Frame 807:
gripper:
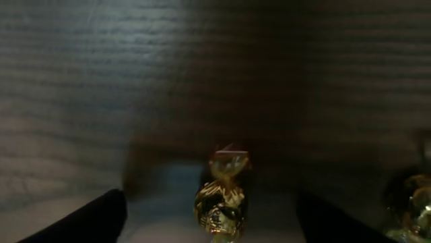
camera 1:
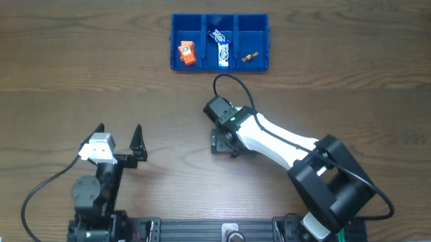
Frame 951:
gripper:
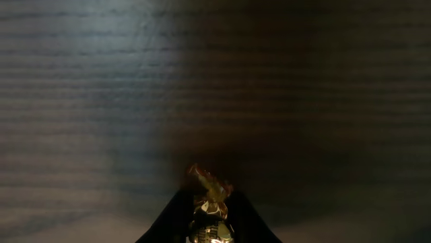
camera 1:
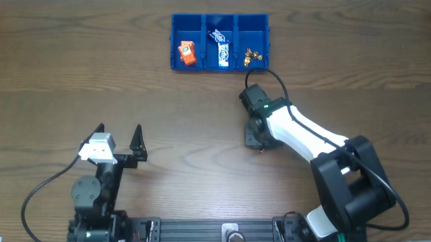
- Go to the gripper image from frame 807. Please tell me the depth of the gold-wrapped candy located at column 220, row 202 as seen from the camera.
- 9.3 cm.
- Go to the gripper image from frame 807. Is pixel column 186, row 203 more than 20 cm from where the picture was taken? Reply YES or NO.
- NO
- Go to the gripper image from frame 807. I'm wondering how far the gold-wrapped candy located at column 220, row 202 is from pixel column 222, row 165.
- roughly 1.6 cm
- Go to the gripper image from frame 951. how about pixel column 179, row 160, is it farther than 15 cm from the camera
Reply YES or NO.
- NO
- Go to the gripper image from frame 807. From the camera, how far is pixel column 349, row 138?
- About 8.8 cm.
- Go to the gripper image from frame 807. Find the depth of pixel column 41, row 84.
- It's roughly 8.5 cm from the lens.
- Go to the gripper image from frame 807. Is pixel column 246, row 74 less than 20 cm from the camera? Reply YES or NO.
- YES
